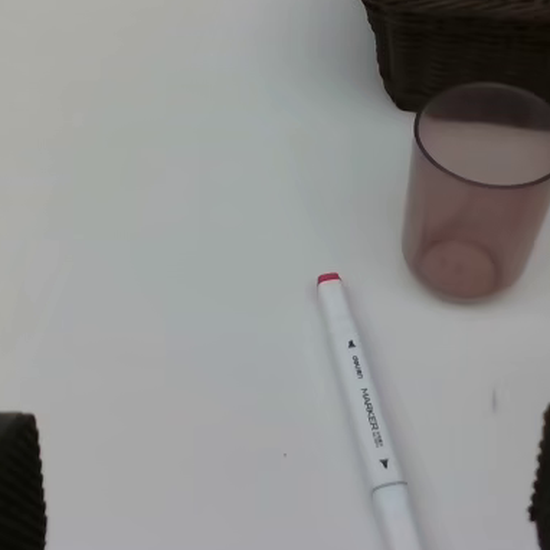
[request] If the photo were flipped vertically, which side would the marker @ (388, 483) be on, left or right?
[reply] Right.
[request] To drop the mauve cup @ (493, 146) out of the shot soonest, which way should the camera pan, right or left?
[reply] Left.
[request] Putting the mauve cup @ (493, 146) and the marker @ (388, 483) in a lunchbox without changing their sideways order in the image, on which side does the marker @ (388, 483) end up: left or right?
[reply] Left.
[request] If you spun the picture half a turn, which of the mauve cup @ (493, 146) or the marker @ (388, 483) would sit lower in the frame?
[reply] The mauve cup.
